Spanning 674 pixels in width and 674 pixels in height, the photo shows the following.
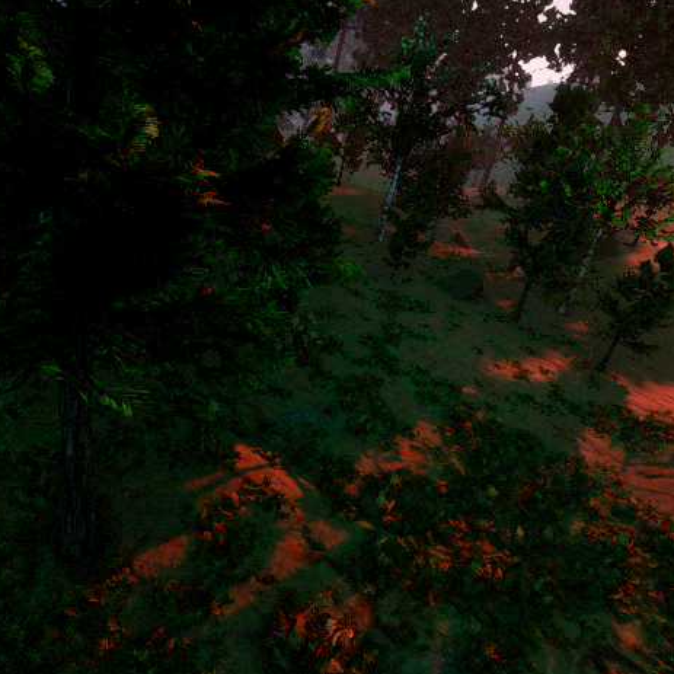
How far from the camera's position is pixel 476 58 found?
54.9 m

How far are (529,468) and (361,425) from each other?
4945 millimetres

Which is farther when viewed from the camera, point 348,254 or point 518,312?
point 348,254

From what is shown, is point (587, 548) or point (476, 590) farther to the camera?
point (587, 548)

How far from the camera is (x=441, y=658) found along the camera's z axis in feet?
21.8

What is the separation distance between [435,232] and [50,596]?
36986mm

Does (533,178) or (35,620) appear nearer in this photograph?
(35,620)

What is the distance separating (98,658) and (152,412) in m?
4.89

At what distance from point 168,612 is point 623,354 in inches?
1054

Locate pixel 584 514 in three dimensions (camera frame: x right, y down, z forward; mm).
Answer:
(6298, 4509, 11604)

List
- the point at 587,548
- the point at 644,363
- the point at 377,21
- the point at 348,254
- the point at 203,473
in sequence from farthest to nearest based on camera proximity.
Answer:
the point at 377,21 > the point at 348,254 > the point at 644,363 > the point at 587,548 > the point at 203,473

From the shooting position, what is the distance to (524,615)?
24.7ft

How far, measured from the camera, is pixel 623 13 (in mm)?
44976

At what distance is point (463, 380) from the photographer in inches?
671

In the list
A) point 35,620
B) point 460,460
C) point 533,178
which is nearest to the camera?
point 35,620

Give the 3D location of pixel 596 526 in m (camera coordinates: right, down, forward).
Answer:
(6.38, 4.65, 11.22)

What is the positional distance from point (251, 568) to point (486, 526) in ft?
17.7

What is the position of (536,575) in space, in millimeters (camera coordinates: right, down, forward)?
(3512, 4192, 8064)

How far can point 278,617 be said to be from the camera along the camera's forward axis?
651 centimetres

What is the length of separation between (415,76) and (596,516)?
2594 centimetres

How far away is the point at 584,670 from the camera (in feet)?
22.8

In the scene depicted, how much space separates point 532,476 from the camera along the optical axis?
12.5 metres

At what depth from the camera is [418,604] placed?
23.8 feet
